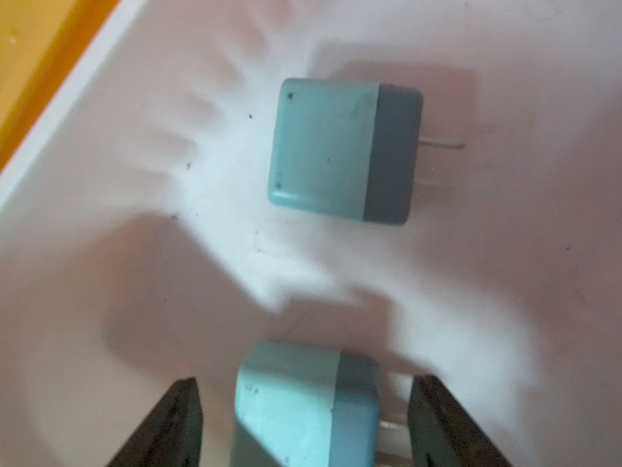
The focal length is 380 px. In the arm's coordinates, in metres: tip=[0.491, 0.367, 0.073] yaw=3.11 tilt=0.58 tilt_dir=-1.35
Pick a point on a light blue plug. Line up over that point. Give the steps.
Light blue plug: at (289, 426)
Where the gripper would land: (320, 359)
Offset right in the image ≈ -0.008 m
Offset up in the image ≈ -0.017 m
Image right, in the arm's axes = (cos(yaw), sin(yaw)) = (cos(3.11), sin(3.11)) = (-1.000, 0.032)
Image up, in the arm's axes = (-sin(yaw), cos(yaw)) = (-0.032, -1.000)
Move = offset right × image right + offset up × image up = -0.008 × (-1.000, 0.032) + (-0.017) × (-0.032, -1.000) = (0.009, 0.017) m
Target = tip + move = (0.491, 0.367) + (0.009, 0.017) = (0.500, 0.384) m
Distance to move = √(0.009² + 0.017²) = 0.019 m
Lined up before the move (within 0.02 m)? 0.019 < 0.02, so yes
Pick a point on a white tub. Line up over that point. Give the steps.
White tub: at (596, 28)
Where the gripper would land: (320, 359)
Offset right in the image ≈ 0.094 m
Offset up in the image ≈ 0.104 m
Image right, in the arm's axes = (cos(yaw), sin(yaw)) = (cos(3.11), sin(3.11)) = (-1.000, 0.032)
Image up, in the arm's axes = (-sin(yaw), cos(yaw)) = (-0.032, -1.000)
Move = offset right × image right + offset up × image up = 0.094 × (-1.000, 0.032) + 0.104 × (-0.032, -1.000) = (-0.097, -0.101) m
Target = tip + move = (0.491, 0.367) + (-0.097, -0.101) = (0.394, 0.266) m
Distance to move = √((-0.097)² + (-0.101)²) = 0.140 m
Lined up before the move (within 0.02 m)? 0.140 ≥ 0.02, so no
